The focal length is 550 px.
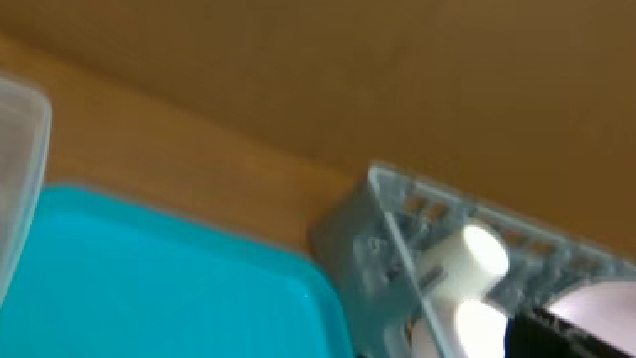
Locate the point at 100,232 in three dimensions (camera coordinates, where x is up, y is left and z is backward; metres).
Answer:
(-0.045, 0.180, -0.436)

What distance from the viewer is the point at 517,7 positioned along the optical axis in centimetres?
62.7

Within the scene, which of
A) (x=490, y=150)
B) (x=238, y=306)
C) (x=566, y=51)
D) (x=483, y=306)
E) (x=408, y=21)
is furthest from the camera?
(x=490, y=150)

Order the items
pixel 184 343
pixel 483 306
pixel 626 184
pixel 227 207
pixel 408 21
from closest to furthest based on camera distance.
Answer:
1. pixel 184 343
2. pixel 483 306
3. pixel 227 207
4. pixel 408 21
5. pixel 626 184

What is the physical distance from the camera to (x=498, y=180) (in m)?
0.83

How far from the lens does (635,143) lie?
0.82 m

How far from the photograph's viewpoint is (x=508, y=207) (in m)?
0.87

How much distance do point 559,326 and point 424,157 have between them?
68.3cm

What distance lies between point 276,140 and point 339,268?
211mm

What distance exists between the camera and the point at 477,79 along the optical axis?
2.260 feet

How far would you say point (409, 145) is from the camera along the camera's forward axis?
2.436 feet

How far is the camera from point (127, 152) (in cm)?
53.0

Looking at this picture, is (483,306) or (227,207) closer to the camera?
(483,306)

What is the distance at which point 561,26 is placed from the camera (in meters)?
0.66

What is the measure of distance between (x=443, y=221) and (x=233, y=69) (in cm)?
29.5

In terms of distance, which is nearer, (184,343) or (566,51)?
(184,343)

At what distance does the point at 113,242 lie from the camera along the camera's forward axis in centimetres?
43.8

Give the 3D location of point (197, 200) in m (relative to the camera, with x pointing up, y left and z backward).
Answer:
(-0.022, 0.122, -0.542)

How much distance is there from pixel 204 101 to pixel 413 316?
340 millimetres

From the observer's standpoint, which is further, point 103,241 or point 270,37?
point 270,37

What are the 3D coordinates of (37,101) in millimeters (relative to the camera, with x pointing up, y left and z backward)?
(52, 191, -349)

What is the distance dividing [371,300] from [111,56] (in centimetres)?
37.5

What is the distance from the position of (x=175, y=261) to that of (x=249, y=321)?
0.08 metres
